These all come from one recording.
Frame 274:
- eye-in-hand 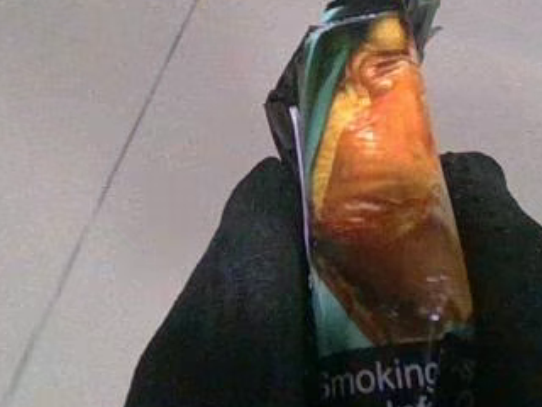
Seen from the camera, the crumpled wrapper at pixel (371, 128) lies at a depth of 7.1 cm.
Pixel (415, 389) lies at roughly 6.2 cm from the camera.
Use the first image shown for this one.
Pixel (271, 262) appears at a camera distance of 6.9 cm.
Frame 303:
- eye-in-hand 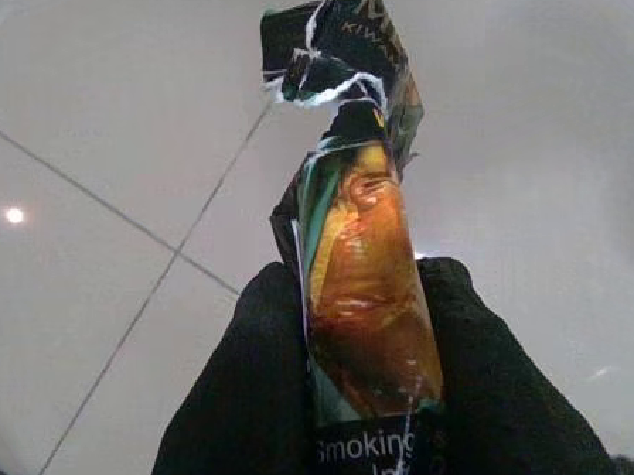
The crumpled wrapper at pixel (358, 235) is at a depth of 7.5 cm.
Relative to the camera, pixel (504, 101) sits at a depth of 61.3 cm.
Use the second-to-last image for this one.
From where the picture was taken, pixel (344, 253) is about 6.8 cm away.
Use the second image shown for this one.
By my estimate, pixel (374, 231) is 7.5 cm from the camera.
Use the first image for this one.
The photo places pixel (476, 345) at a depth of 6.4 cm.
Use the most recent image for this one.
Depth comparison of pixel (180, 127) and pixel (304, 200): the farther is pixel (180, 127).
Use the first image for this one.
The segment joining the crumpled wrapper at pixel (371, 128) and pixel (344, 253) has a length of 1.4 cm.
